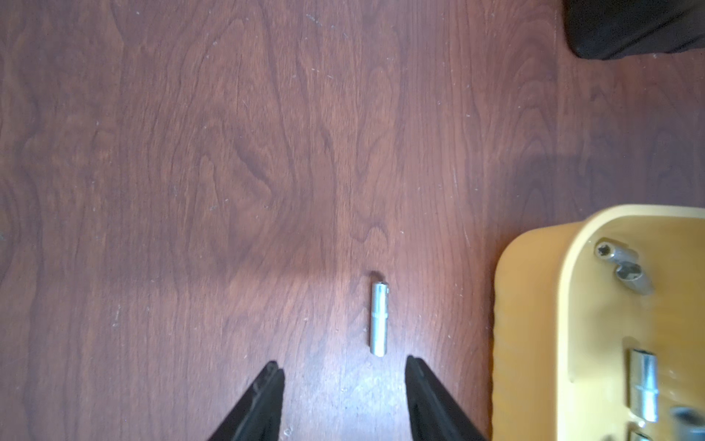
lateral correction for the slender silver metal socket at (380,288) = right
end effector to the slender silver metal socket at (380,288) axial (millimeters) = 72
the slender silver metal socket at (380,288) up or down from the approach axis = down
